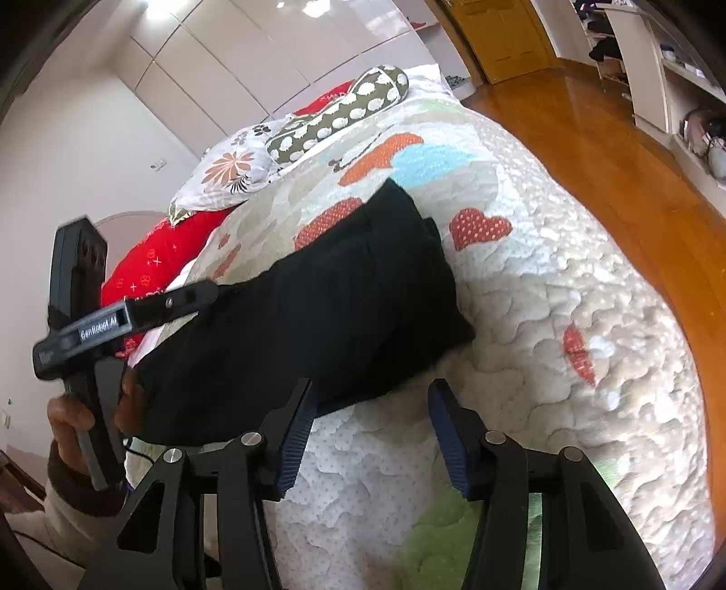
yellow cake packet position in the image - yellow cake packet not found
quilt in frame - yep
